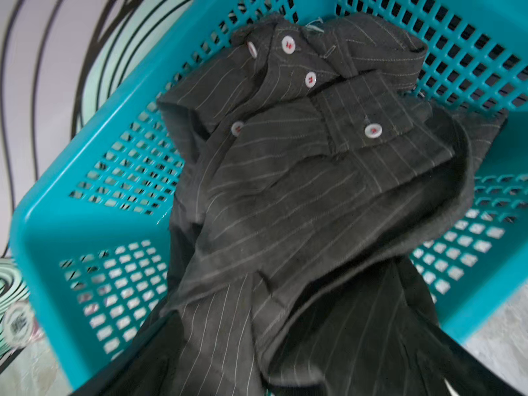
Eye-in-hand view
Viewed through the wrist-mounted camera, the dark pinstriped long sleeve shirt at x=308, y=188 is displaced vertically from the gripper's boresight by 1 inch up.
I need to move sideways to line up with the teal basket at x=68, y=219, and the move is 7 inches left.
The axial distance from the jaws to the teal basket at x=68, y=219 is 4 inches.
